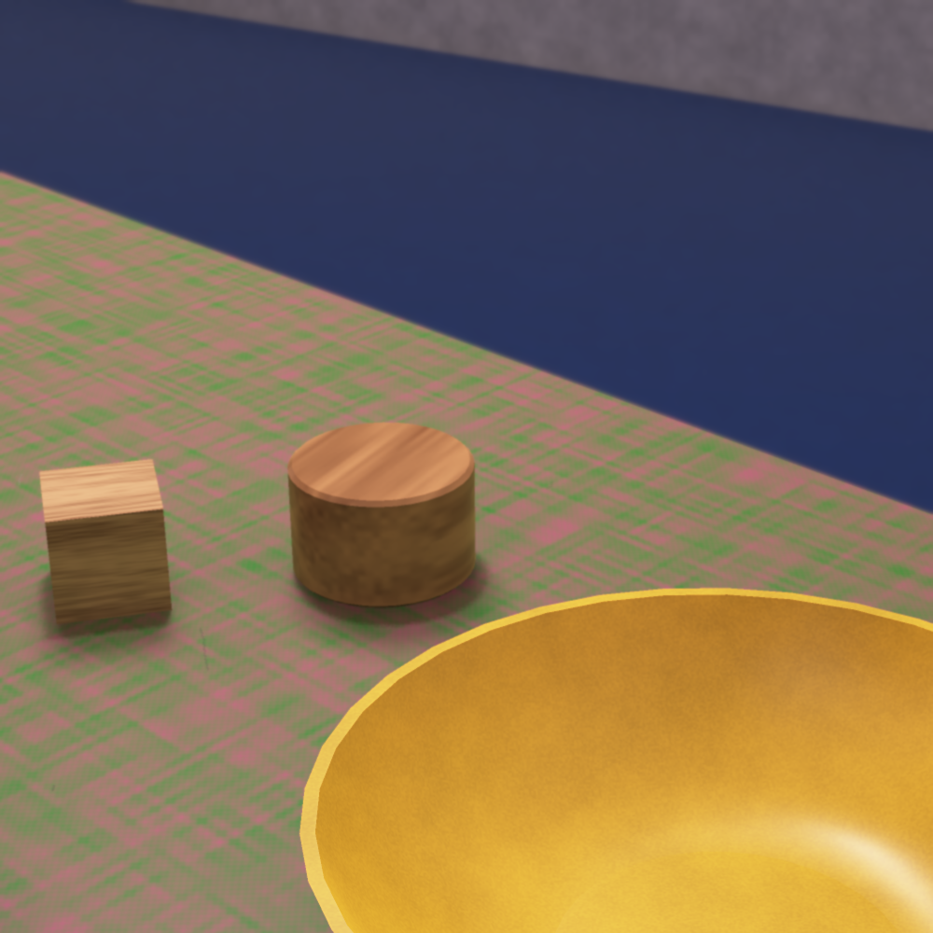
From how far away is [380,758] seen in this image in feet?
1.43

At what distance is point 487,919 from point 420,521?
146mm

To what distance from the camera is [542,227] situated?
3370mm

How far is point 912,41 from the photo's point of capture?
12.398 feet

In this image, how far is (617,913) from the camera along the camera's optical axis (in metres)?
0.44

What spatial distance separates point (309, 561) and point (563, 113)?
11.376 feet

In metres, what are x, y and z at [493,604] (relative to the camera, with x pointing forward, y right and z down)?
(0.562, 0.007, 0.038)

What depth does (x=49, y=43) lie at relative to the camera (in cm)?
446.6

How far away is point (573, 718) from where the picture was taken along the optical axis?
0.47 meters

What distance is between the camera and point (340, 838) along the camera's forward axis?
409 millimetres

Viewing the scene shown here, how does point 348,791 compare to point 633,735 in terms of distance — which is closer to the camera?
point 348,791

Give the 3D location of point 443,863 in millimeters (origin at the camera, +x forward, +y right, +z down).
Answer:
(434, -5, 84)

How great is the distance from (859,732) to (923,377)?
7.901 ft

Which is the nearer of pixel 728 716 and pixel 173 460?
pixel 728 716

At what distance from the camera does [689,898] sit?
0.44 m

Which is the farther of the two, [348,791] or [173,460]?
[173,460]

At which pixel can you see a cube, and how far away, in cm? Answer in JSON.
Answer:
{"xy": [105, 541], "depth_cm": 54.7}

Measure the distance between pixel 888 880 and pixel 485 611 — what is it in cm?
15.2
